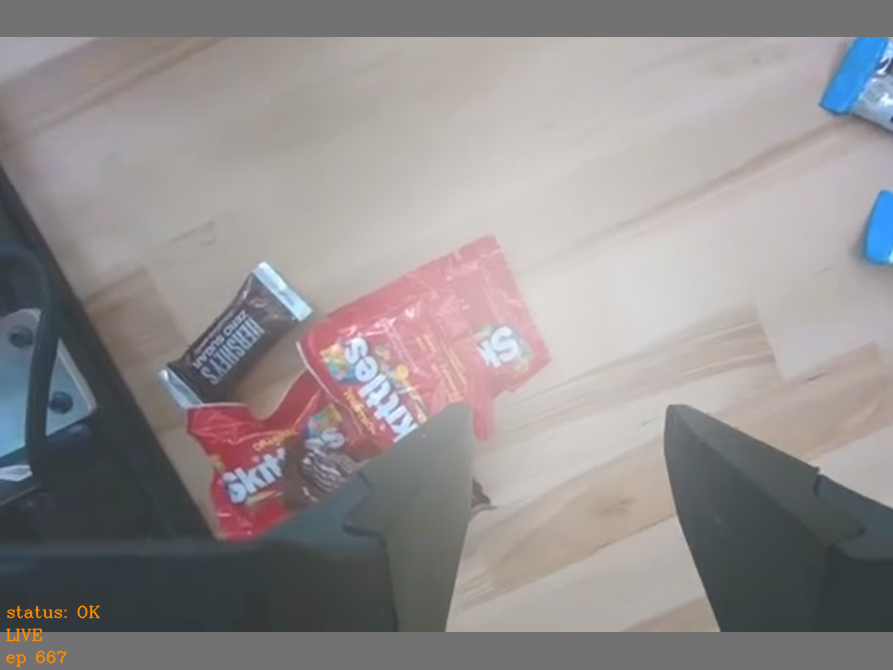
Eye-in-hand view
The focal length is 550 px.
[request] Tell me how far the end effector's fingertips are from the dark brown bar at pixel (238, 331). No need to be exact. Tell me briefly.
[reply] Close to 19 centimetres.
